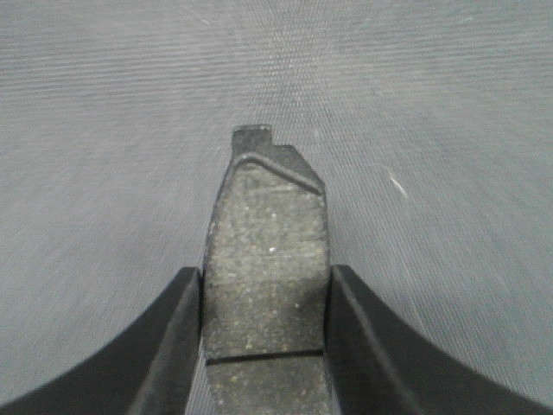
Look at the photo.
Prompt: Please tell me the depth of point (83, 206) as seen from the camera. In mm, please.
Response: 184mm

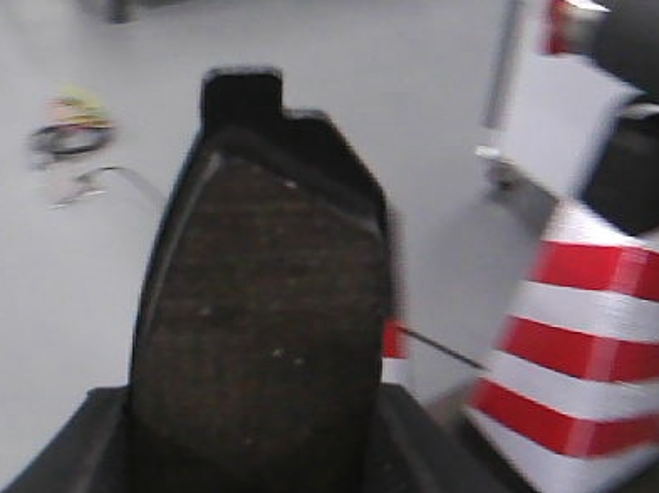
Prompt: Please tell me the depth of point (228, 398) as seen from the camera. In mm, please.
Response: 149mm

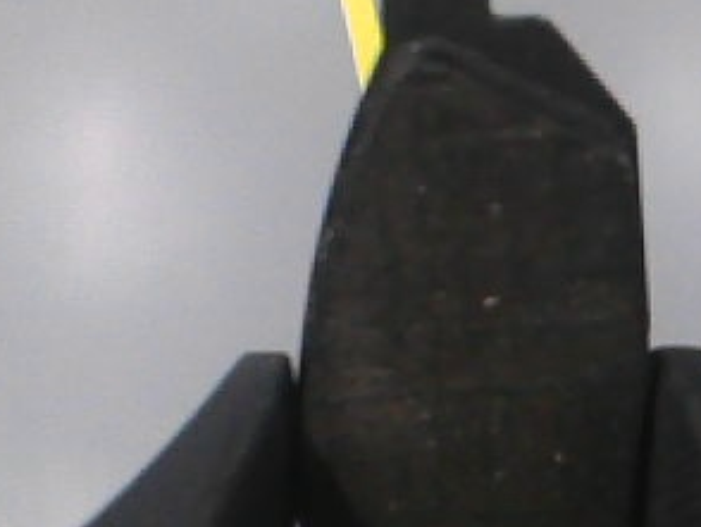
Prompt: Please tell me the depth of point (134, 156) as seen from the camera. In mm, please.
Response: 1762mm

